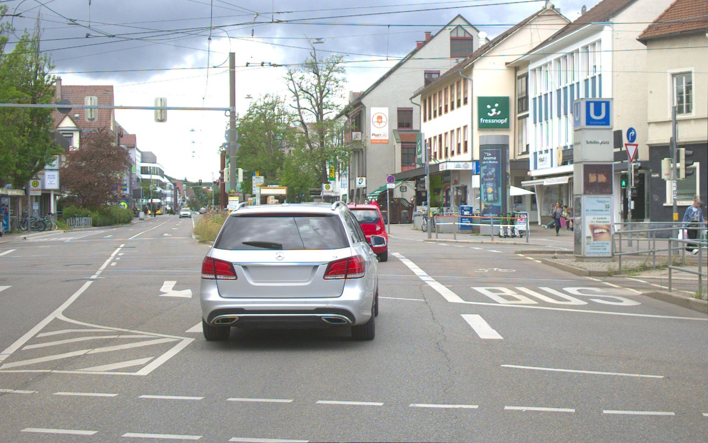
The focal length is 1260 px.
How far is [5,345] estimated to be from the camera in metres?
13.5

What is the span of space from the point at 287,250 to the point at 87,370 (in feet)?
7.37

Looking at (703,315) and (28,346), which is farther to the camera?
(703,315)

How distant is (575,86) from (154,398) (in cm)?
6022

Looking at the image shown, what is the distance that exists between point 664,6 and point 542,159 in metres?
15.4

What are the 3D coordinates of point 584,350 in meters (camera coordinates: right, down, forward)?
(2.36, 1.35, 12.80)

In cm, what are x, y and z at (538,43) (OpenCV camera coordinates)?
(1149, -1061, 7766)

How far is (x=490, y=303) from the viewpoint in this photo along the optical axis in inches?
738

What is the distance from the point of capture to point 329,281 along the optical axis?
12.2 m

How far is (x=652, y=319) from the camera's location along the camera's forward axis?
16.6m

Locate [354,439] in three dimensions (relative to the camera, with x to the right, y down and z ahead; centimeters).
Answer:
(2, 143, 818)

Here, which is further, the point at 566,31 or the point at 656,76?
the point at 566,31

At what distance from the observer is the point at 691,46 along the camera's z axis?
5373cm

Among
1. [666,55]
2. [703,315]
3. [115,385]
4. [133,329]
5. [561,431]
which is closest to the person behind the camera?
[561,431]

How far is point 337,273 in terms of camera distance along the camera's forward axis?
1191 centimetres

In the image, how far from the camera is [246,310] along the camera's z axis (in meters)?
12.2

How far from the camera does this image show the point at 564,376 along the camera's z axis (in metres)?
11.0

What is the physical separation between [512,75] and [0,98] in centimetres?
3211

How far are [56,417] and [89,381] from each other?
182 cm

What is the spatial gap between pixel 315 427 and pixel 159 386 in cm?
229

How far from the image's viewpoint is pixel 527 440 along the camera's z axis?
26.6 ft

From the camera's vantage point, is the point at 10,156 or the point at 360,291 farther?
the point at 10,156

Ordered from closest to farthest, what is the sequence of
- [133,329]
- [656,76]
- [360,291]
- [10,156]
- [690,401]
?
[690,401] < [360,291] < [133,329] < [656,76] < [10,156]
